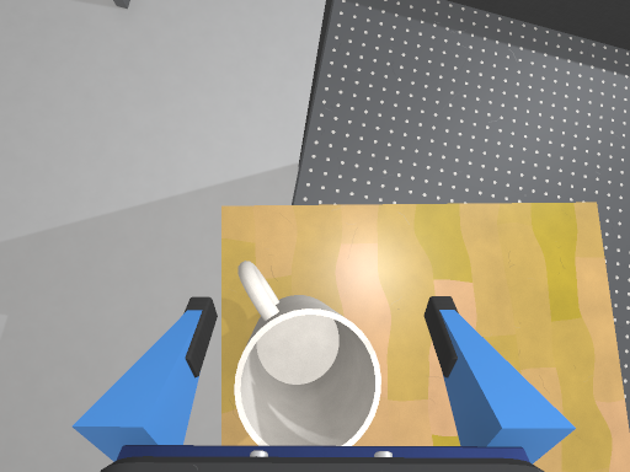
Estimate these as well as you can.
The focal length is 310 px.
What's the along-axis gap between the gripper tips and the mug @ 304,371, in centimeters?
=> 3.7 cm
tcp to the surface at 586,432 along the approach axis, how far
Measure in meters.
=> 0.020 m
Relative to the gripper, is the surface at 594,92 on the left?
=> No
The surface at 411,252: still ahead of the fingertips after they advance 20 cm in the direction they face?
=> No
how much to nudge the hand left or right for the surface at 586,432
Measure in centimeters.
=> 23.4 cm to the right
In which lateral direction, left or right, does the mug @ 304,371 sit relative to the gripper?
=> Left
